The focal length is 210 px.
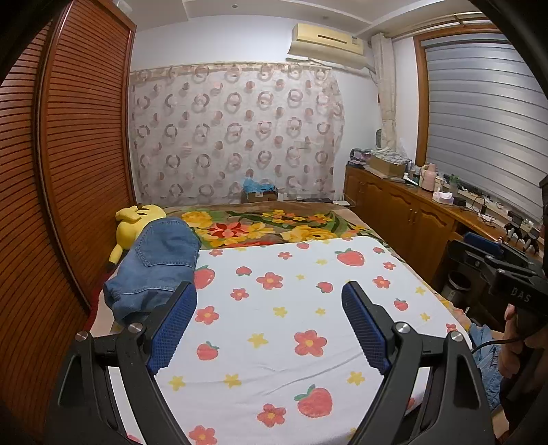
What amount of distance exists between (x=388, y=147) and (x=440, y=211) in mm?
1055

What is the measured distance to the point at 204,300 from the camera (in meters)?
0.37

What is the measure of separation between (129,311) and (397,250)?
1.83 m

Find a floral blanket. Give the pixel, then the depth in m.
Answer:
(260, 229), 1.243 m

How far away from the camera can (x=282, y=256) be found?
508 mm

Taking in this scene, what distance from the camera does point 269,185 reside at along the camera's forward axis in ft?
7.08

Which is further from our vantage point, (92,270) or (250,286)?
(92,270)

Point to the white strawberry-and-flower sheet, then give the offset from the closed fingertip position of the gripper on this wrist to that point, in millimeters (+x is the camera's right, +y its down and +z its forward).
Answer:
(274, 308), offset (11, 103, 229)

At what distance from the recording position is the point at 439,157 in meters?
1.38

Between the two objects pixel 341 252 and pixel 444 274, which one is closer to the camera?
pixel 341 252

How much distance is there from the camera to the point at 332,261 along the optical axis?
49.4 cm

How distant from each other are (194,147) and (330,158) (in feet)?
4.71

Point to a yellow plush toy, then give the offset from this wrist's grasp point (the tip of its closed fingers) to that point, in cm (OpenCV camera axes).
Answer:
(137, 223), offset (-64.9, -7.4, 77.8)

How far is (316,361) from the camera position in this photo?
263 mm

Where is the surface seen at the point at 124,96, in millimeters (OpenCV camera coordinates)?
(-842, -790, 836)

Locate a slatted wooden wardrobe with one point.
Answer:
[79,154]

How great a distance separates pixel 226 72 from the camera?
1614mm

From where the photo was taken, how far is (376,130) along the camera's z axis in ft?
6.95

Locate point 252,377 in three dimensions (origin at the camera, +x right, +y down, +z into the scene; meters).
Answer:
(-0.022, 0.201, 0.241)

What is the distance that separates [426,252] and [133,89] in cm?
297.3

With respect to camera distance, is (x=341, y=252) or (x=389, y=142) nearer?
(x=341, y=252)
